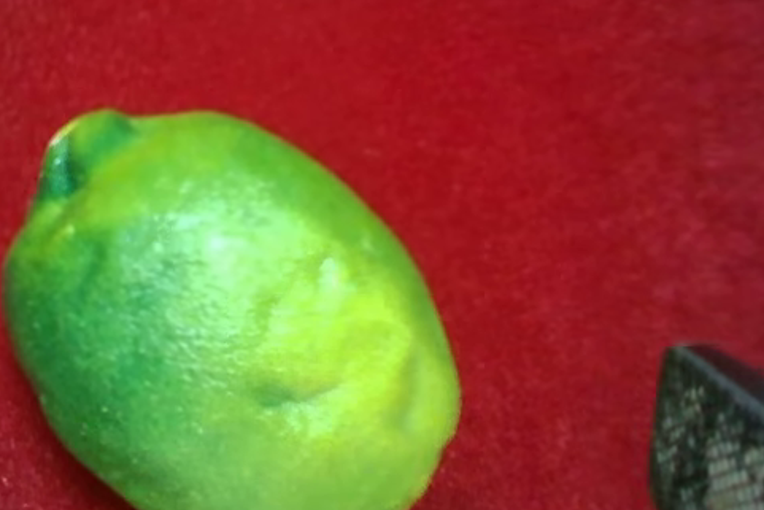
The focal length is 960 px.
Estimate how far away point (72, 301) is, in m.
0.136
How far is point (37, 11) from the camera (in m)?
0.182
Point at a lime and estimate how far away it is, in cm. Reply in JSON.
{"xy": [229, 329], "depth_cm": 13.3}
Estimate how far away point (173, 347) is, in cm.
13.2
